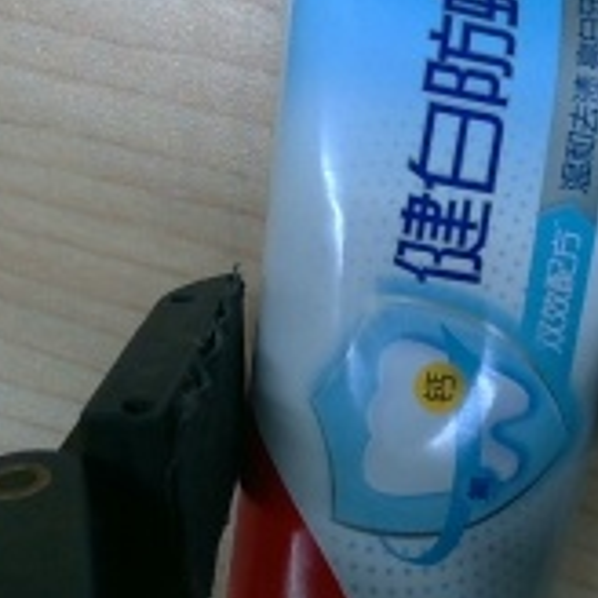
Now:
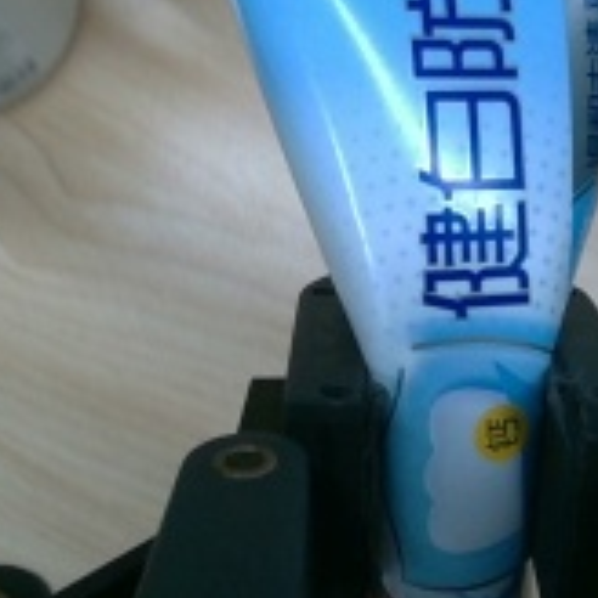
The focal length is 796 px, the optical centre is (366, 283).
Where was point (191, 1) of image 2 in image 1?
out of view
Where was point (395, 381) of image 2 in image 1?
moved
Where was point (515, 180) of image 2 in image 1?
moved
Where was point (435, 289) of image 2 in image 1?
moved
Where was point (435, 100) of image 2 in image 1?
moved
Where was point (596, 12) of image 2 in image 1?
moved
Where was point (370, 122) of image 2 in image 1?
moved
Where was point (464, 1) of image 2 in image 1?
moved
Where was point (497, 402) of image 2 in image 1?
moved
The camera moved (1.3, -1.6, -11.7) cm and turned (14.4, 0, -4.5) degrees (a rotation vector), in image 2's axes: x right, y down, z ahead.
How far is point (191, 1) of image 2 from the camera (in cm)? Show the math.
Match in image 1: out of view, so can't triangulate
Estimated depth ~ 24.8 cm
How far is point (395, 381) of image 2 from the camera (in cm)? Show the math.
Match in image 1: it moved, so can't triangulate
Estimated depth ~ 8.1 cm
